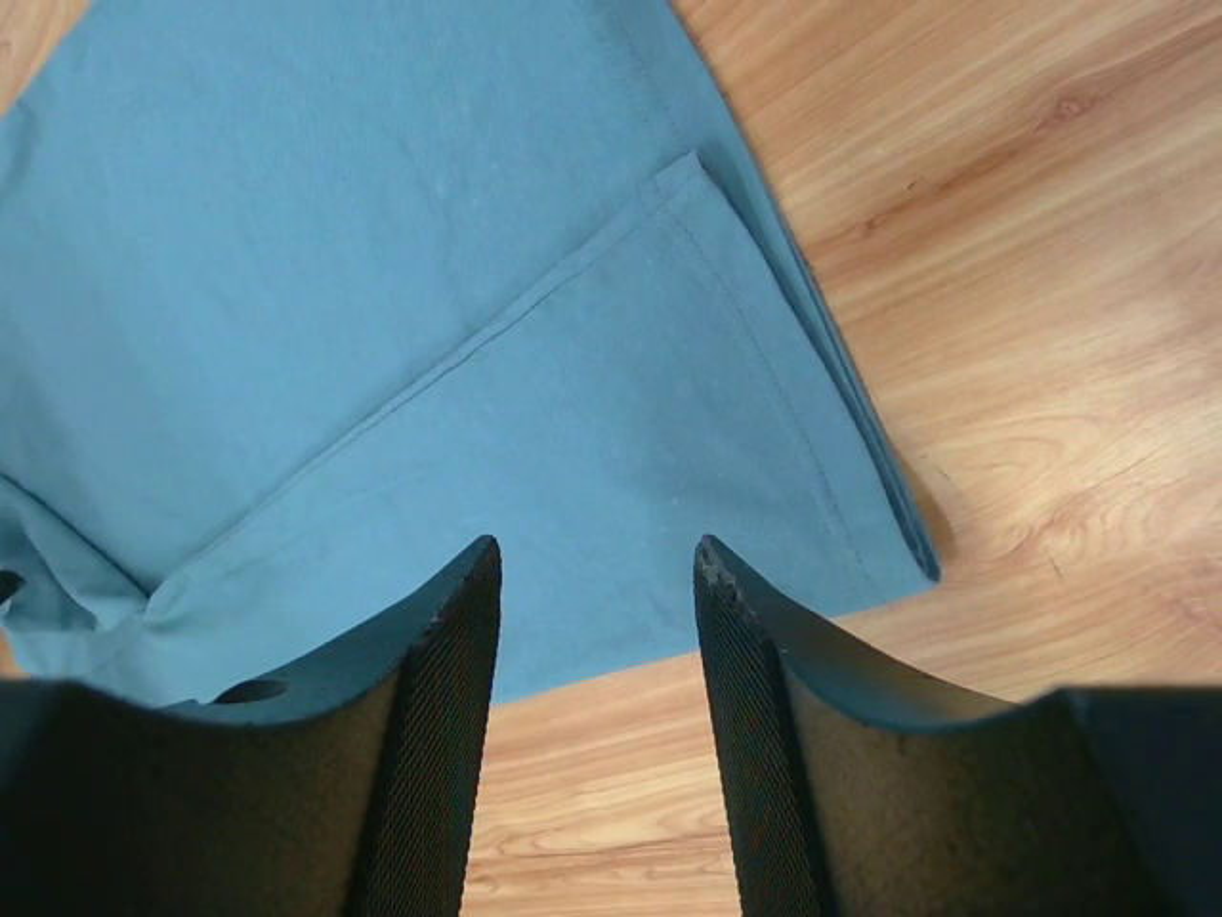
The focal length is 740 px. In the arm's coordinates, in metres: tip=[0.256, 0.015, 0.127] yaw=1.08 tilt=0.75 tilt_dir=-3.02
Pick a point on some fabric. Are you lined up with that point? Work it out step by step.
Fabric: at (375, 285)
Where the gripper would land if lowered vertically: (759, 436)
Offset right in the image ≈ -0.164 m
Offset up in the image ≈ 0.045 m
Image right, in the arm's axes = (cos(yaw), sin(yaw)) = (cos(1.08), sin(1.08)) = (0.471, 0.882)
Image up, in the arm's axes = (-sin(yaw), cos(yaw)) = (-0.882, 0.471)
Move = offset right × image right + offset up × image up = -0.164 × (0.471, 0.882) + 0.045 × (-0.882, 0.471) = (-0.117, -0.123) m
Target = tip + move = (0.256, 0.015) + (-0.117, -0.123) = (0.139, -0.108) m
Distance to move = √((-0.117)² + (-0.123)²) = 0.170 m
Lined up (within 0.02 m)? 0.170 ≥ 0.02, so no
